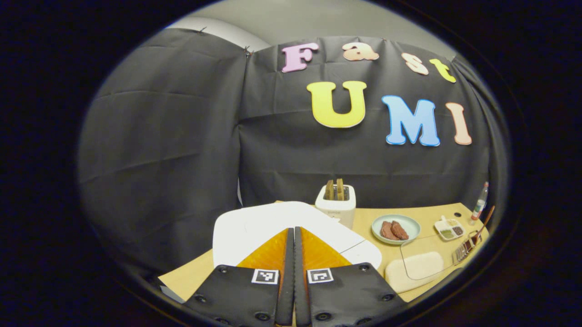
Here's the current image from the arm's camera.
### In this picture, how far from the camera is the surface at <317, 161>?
Looks like 79.4 centimeters.

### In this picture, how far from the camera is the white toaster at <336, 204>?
Looks like 42.8 centimeters.

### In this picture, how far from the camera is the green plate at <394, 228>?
Looks like 39.4 centimeters.

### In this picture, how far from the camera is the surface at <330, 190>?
Looks like 50.1 centimeters.

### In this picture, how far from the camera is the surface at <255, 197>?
Looks like 101.5 centimeters.

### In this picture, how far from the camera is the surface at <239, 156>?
Looks like 104.6 centimeters.

